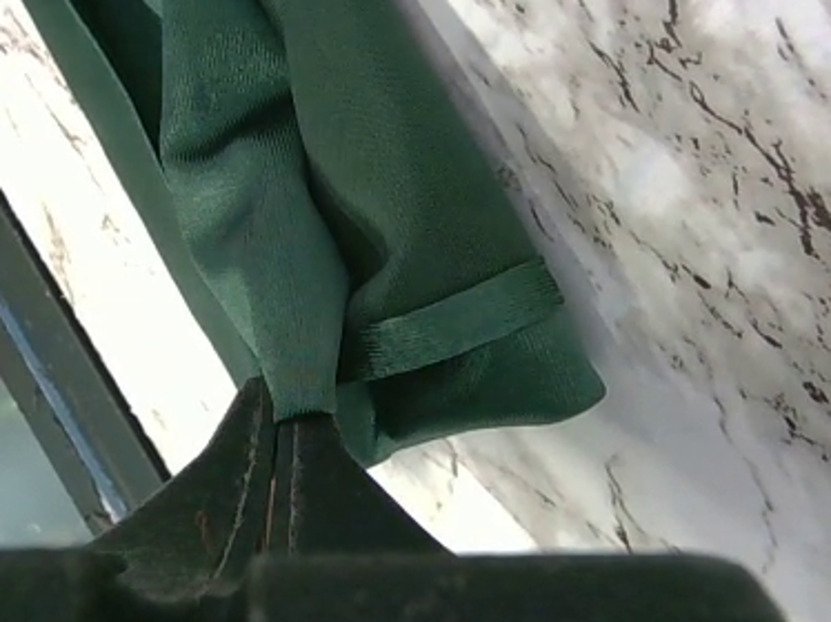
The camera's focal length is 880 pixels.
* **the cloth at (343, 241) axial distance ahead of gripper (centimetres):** 1.1
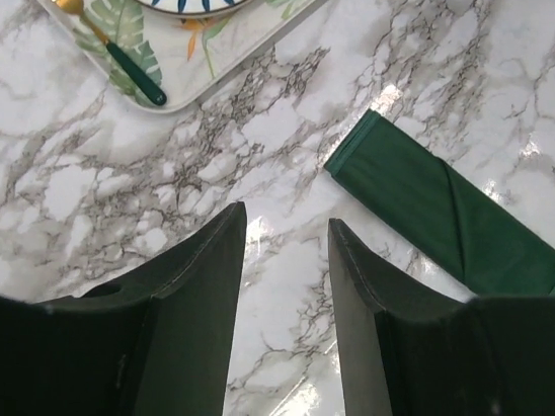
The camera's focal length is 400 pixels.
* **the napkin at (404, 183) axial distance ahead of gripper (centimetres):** 15.0
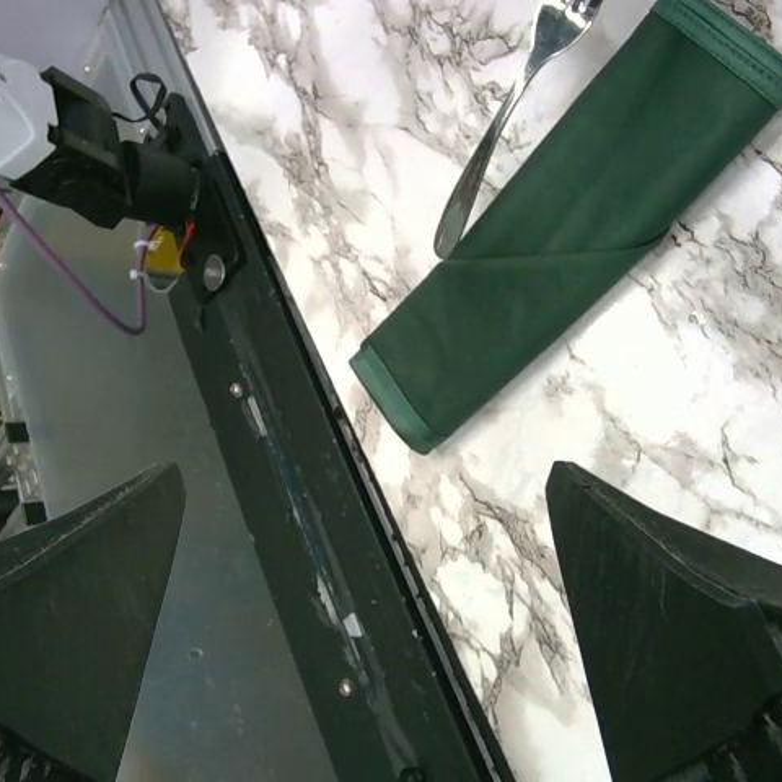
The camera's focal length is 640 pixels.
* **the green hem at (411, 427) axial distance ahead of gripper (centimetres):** 14.2
